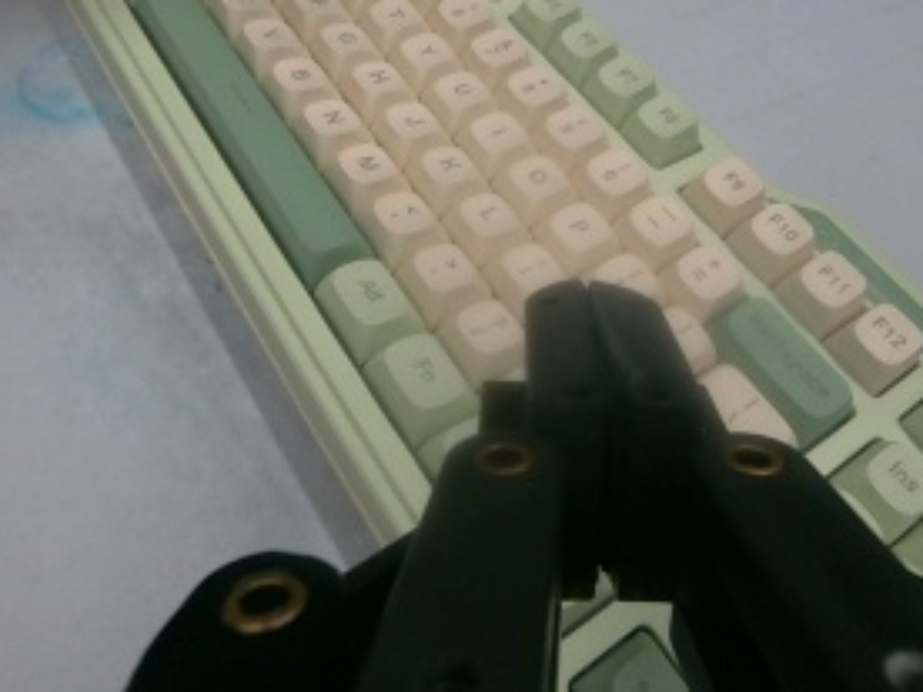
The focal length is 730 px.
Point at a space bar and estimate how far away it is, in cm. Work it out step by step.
Position in the image: (309, 222)
Edges: (219, 144), (272, 109)
Size in pixels = √((272 - 219)² + (144 - 109)²) = 64 px
Physical size ≈ 1.6 cm
Depth = focal length × physical size / size in pixels = 730 × 1.6 / 64 = 18.2 cm
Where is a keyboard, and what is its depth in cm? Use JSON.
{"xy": [433, 152], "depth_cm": 19.3}
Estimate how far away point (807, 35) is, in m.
0.330
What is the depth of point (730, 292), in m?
0.180
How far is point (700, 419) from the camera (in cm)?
8.2
